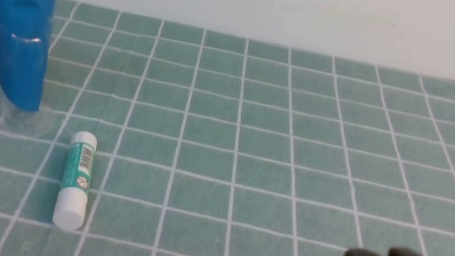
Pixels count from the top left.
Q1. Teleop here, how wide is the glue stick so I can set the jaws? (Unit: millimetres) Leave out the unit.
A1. 18

